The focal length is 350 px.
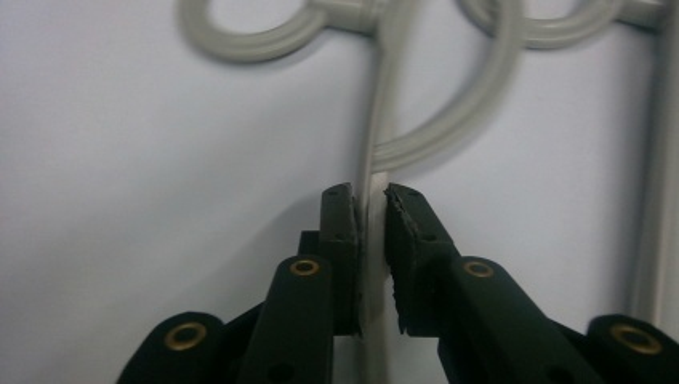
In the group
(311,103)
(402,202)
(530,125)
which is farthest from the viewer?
(311,103)

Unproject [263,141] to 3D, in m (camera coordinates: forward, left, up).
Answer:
(0.125, 0.027, 0.018)

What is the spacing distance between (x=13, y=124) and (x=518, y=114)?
17.9 cm

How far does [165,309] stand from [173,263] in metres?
0.014

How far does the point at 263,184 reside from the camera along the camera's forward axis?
120mm

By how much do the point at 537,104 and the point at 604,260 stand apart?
5.0cm

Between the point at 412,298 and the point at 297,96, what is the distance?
0.089m

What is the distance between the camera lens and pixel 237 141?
125 mm

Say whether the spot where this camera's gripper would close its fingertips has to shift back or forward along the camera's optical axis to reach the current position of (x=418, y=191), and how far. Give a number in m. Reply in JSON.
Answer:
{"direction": "back", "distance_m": 0.021}

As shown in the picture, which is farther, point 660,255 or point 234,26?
point 234,26

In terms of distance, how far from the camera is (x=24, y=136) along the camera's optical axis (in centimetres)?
12.7

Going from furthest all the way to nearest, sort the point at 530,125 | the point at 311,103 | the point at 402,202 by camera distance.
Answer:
the point at 311,103
the point at 530,125
the point at 402,202

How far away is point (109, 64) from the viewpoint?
0.137 meters

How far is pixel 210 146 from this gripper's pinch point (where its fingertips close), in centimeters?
6.2

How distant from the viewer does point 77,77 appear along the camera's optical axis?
5.33 inches

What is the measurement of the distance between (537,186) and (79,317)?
144 mm

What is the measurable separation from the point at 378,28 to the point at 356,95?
0.086 feet

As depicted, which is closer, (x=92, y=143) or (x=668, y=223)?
(x=668, y=223)

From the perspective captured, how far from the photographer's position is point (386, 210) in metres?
0.095

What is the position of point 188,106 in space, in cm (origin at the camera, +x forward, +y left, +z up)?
(13.0, 5.7, 3.2)

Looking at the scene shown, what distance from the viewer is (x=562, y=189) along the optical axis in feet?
0.327

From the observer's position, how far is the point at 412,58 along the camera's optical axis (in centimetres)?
12.5

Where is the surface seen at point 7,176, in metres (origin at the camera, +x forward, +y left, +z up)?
(0.122, 0.117, 0.005)

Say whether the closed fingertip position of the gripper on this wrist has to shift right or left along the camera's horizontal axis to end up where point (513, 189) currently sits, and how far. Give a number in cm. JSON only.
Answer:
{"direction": "right", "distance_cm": 4.1}

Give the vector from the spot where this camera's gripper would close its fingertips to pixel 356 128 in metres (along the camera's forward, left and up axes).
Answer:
(0.011, 0.004, 0.030)

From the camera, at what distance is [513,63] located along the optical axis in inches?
4.42

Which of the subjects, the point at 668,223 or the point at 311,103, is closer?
the point at 668,223
